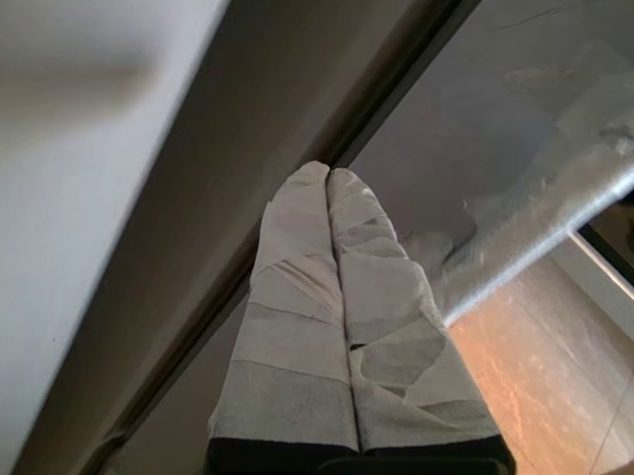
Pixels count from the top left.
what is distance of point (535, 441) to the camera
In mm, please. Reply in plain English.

The distance from the camera to point (535, 441) is 1655 millimeters.

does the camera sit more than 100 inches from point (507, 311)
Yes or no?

No.

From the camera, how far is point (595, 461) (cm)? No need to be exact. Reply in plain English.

In this image, the depth of point (595, 461) is roughly 171 centimeters.

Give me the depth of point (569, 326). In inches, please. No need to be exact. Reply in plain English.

Seen from the camera, point (569, 326) lies at a depth of 83 inches.

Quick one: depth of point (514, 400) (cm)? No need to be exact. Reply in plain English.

The camera is separated from point (514, 400) by 172 centimeters.

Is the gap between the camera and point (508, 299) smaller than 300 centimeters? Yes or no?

Yes.

